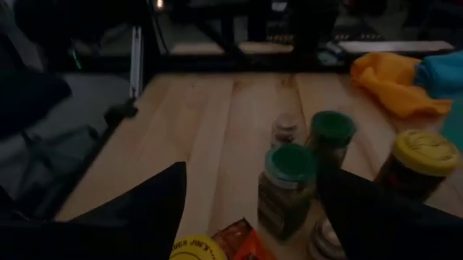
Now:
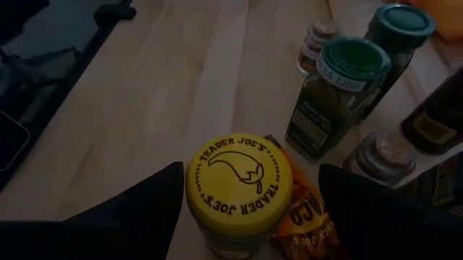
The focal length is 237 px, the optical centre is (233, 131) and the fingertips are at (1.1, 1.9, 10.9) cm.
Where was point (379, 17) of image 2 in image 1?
[314, 124]
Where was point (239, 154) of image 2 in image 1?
[189, 254]
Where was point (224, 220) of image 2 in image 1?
out of view
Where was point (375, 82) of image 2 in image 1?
[308, 180]
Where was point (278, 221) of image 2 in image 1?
out of view
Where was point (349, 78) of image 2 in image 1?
[284, 180]
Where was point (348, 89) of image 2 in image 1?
[286, 188]
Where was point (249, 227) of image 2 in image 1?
out of view
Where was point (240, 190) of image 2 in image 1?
out of view
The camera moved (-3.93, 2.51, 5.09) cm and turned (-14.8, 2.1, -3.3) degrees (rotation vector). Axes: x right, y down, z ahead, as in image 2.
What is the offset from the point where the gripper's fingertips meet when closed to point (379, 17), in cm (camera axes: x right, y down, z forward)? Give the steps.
Same point in image 1: (314, 124)
Lens distortion: small
With the camera's turn undone = (314, 124) rotated by (14.8, -2.1, 3.3) degrees = (309, 66)
Disparity in x = 309 − 379 = -70 px
Pixels from centre = 309 − 233 = 76 px
Depth = (focal length × move right − pixels from centre × move ahead) ÷ disparity = (237 × (-3.93) − 76 × 5.09) ÷ (-70) = (-931.41 − 386.84) ÷ (-70) = -1318.25 ÷ (-70) = 18.8 cm
Right of the camera ≈ 11.7 cm
Down from the camera ≈ -9.2 cm
Offset = (right, down, depth) − fingertips = (11.7, -9.2, 18.8) − (1.1, 1.9, 10.9) = (10.6, -11.1, 7.9) cm
If I closed now, would that point be between the fingertips? no
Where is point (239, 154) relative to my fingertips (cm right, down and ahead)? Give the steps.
Same point in image 1: (189, 254)
Lens distortion: small
With the camera's turn undone = (189, 254) rotated by (14.8, -2.1, 3.3) degrees = (180, 182)
Disparity in x = 180 − 239 = -59 px
Pixels from centre = 180 − 233 = -53 px
Depth = (focal length × move right − pixels from centre × move ahead) ÷ disparity = (237 × (-3.93) − (-53) × 5.09) ÷ (-59) = (-931.41 − (-269.77)) ÷ (-59) = -661.64 ÷ (-59) = 11.2 cm
Right of the camera = (x − centre x) × depth ÷ focal length = (239 − 233) × 11.2 ÷ 237 = 0.3 cm
Down from the camera = (y − centre y) × depth ÷ focal length = (154 − 131) × 11.2 ÷ 237 = 1.1 cm
Offset = (right, down, depth) − fingertips = (0.3, 1.1, 11.2) − (1.1, 1.9, 10.9) = (-0.8, -0.8, 0.3) cm
If I closed now, would that point be between the fingertips? maybe
